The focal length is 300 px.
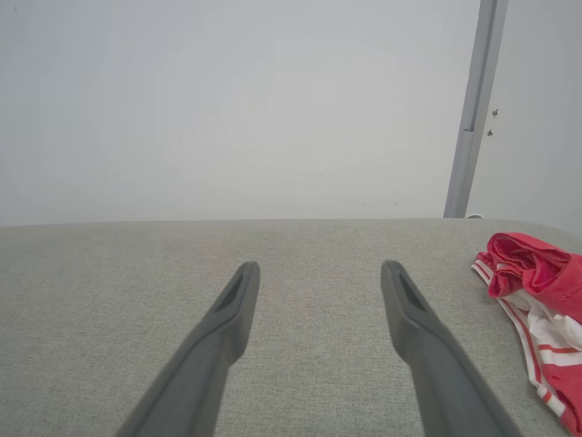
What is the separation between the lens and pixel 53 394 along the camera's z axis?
0.23 m

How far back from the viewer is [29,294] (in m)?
0.35

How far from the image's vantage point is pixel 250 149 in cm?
60.6

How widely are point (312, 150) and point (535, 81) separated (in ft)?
1.46

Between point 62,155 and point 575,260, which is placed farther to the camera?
point 62,155

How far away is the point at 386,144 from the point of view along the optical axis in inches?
22.71

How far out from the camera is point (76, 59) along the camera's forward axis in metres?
0.54

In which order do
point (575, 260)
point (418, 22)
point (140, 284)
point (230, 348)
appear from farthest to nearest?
point (418, 22), point (140, 284), point (575, 260), point (230, 348)

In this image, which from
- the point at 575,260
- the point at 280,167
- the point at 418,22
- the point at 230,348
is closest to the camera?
the point at 230,348

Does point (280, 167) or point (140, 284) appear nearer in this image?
point (140, 284)

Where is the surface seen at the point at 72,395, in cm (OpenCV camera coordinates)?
(-16.5, 13.4, 23.0)

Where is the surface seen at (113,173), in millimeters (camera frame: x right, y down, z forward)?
(-375, -95, 654)

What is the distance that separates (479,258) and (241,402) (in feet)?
0.93

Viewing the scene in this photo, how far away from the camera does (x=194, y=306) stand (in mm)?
298

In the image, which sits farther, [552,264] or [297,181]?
[297,181]

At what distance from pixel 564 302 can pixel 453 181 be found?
468 millimetres

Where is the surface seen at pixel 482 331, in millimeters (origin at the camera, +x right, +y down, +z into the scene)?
(163, 96, 240)

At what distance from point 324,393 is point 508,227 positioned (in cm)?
37.7

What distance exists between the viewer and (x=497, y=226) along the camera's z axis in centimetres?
41.1

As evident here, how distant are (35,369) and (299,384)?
222 mm

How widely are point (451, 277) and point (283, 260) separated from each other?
18.7 centimetres

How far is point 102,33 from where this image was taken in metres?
0.52

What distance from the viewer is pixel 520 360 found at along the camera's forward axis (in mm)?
213
